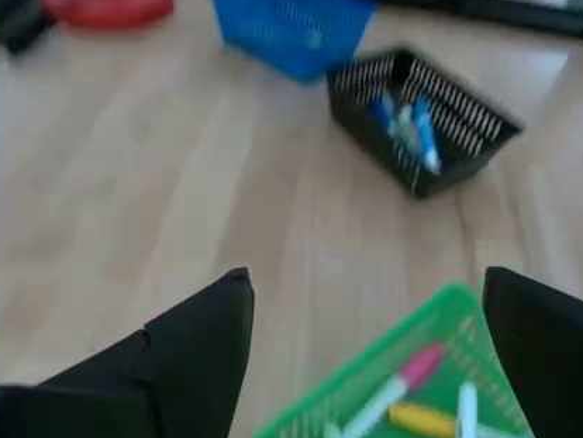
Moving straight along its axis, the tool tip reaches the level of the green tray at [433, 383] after 0.126 meters.
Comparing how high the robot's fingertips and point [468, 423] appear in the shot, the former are higher.
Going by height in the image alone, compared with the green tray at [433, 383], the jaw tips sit higher.
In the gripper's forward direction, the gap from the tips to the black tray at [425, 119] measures 0.322 meters.
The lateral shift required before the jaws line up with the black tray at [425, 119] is 0.082 meters to the right.
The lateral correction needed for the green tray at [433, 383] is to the right.
